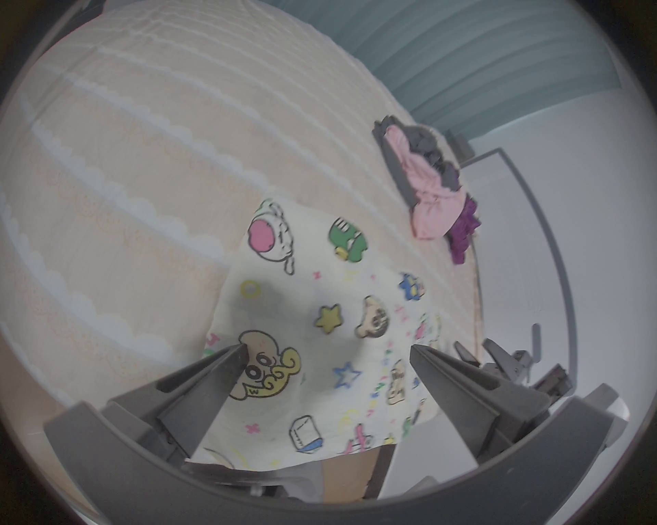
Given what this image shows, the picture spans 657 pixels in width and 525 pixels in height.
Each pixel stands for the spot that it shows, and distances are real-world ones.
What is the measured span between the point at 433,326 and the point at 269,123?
364mm

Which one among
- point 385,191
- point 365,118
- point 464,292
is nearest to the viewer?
point 385,191

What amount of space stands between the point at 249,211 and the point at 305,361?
124 mm

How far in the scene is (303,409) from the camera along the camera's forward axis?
9.7cm

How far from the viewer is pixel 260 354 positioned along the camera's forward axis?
0.095 metres

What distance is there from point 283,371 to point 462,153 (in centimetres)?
166.6

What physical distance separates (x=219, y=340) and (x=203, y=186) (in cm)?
11.5

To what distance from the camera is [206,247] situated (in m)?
0.112

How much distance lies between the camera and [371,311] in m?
0.157

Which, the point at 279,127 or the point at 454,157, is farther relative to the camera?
the point at 454,157

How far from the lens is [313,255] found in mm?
140

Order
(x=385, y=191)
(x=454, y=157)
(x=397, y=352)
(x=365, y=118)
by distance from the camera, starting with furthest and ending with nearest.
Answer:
(x=454, y=157), (x=365, y=118), (x=385, y=191), (x=397, y=352)

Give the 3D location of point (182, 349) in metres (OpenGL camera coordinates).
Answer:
(-0.091, -0.055, -0.085)

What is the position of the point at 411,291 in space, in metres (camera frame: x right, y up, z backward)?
(0.108, -0.037, -0.216)

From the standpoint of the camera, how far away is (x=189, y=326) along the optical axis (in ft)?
0.304

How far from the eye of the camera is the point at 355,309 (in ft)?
0.481

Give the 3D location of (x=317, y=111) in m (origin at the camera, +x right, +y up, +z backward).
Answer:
(-0.017, 0.243, -0.231)

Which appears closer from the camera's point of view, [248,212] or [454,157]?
[248,212]

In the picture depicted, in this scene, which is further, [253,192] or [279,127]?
[279,127]

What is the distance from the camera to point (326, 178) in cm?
20.7

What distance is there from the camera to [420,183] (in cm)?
35.0

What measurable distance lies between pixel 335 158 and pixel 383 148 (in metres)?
0.187

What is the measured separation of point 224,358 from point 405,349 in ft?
0.587
